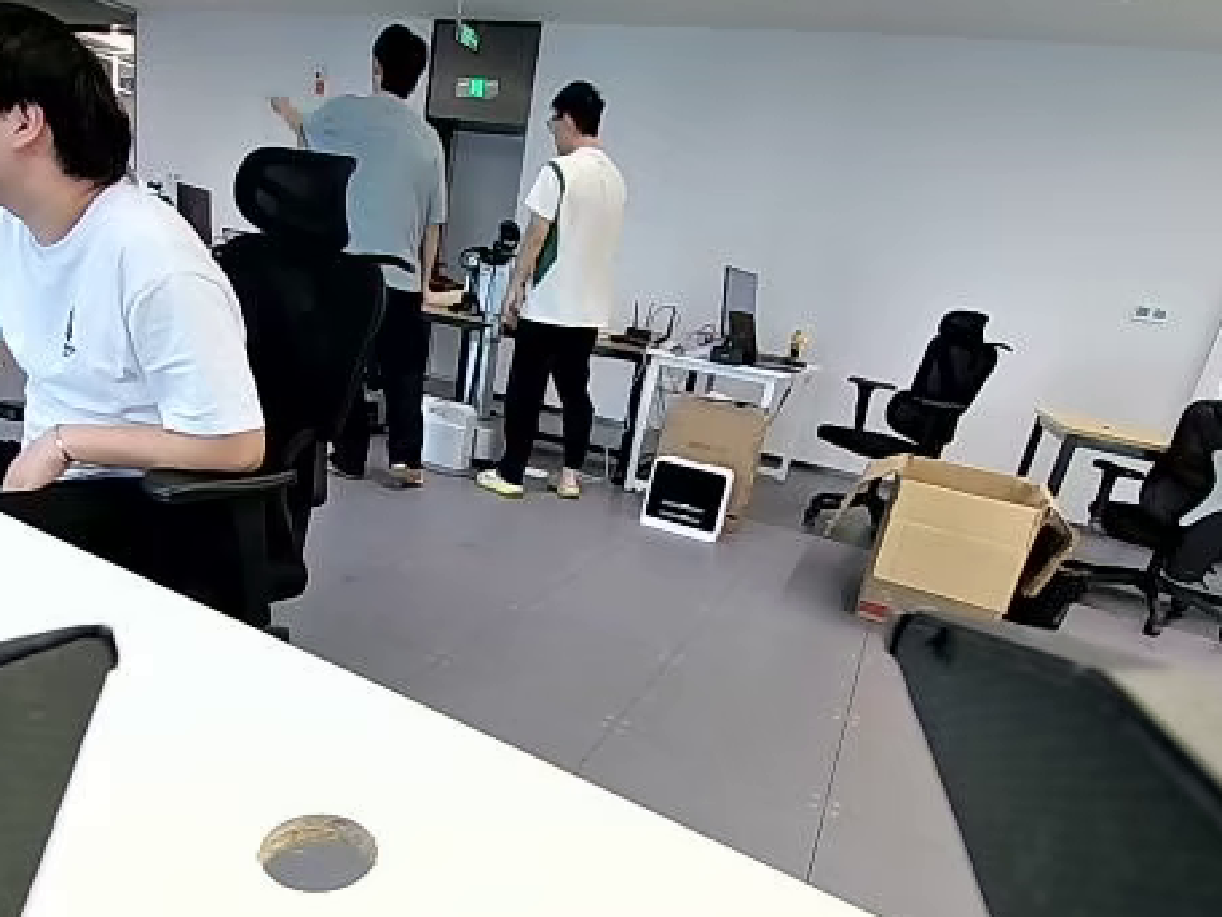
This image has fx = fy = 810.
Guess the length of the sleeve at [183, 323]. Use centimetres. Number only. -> 20.0
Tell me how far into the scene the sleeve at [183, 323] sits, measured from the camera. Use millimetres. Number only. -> 1025
